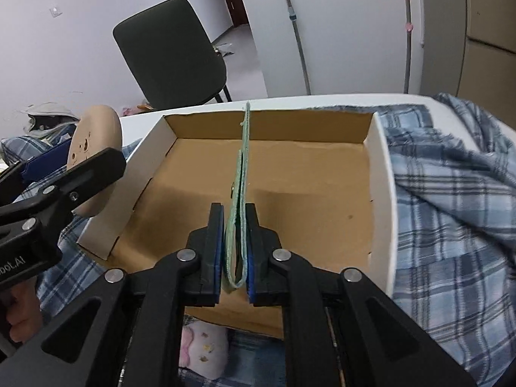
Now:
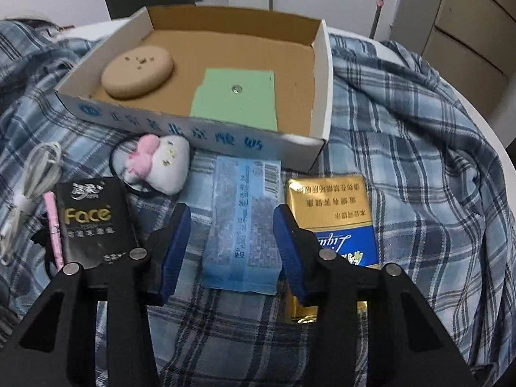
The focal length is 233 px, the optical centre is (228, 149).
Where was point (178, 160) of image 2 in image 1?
[215, 354]
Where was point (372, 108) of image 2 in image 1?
[436, 224]
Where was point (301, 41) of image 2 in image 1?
[351, 140]
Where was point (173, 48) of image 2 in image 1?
[202, 165]
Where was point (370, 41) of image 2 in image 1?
[422, 101]
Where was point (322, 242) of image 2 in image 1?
out of view
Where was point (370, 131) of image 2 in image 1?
[433, 262]
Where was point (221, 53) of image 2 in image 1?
[258, 176]
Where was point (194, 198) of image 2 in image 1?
[237, 374]
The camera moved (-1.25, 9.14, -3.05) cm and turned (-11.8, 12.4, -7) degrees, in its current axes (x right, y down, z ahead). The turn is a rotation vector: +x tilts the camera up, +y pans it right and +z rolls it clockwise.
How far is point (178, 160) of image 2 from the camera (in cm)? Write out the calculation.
Match in image 1: (215, 354)
Lens distortion: too large to triangulate
Depth ~ 14.9 cm
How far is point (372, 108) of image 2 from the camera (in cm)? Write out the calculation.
Match in image 1: (436, 224)
Lens distortion: too large to triangulate
Depth ~ 20.2 cm
